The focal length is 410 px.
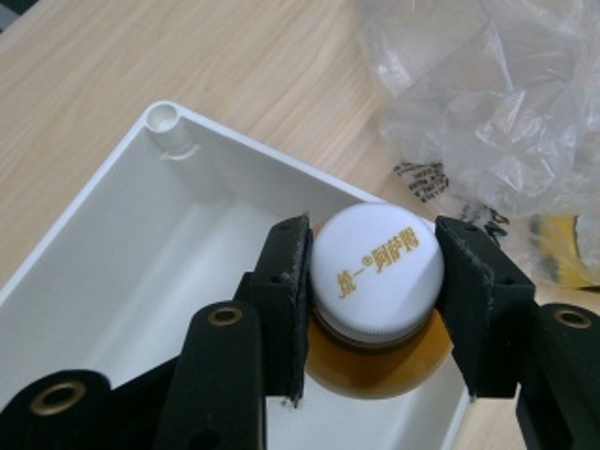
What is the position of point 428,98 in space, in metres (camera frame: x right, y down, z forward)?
(0.071, -0.070, 0.219)

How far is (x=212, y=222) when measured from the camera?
0.278 m

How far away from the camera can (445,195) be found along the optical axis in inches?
9.64

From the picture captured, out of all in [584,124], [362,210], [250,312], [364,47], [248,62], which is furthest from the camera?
[248,62]

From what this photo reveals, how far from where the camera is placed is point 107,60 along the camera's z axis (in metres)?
0.337

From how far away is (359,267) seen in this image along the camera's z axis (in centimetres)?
9.1

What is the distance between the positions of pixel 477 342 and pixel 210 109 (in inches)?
10.96

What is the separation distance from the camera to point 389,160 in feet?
0.921

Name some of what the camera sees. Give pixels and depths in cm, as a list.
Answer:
- small amber bottle [375, 362]: 9.8 cm

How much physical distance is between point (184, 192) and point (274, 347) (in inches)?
8.03

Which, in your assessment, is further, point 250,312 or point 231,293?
point 231,293

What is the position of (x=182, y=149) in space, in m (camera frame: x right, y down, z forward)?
(-0.064, -0.042, 0.230)

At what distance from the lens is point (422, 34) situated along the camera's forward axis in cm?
25.0

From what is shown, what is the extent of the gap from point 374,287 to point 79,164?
284 millimetres

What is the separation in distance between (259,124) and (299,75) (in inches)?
2.01

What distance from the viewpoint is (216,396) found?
5.4cm

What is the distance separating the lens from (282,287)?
75 millimetres

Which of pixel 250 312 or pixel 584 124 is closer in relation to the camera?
pixel 250 312
